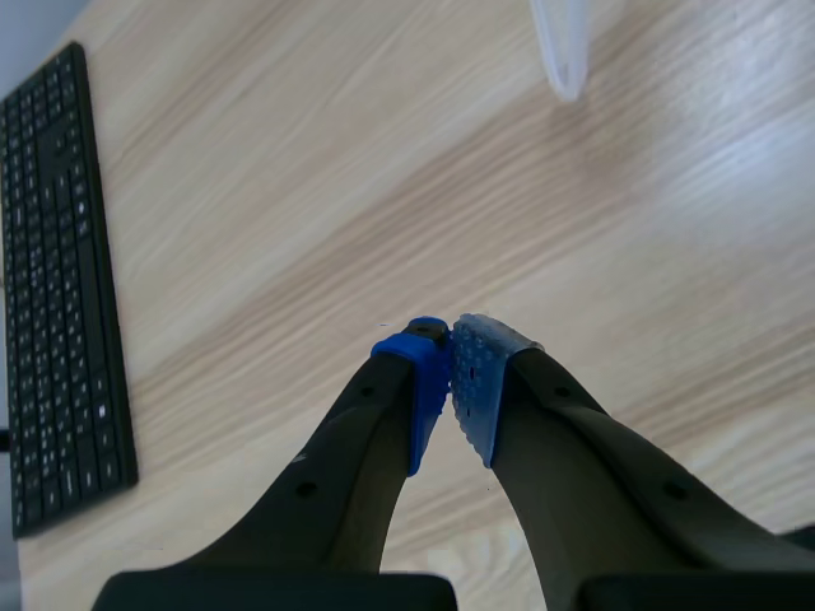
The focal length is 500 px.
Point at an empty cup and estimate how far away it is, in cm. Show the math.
Position in the image: (560, 45)
Edge pixels: (540, 50), (587, 50)
Apparent span = 587 − 540 = 47 px
Physical span ≈ 2.1 cm
Depth = focal length × physical span / apparent span = 500 × 2.1 / 47 = 22.3 cm
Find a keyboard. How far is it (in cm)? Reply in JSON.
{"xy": [64, 280], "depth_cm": 37.5}
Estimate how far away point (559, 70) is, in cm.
22.3
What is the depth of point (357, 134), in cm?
27.6
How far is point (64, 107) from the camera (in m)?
0.432
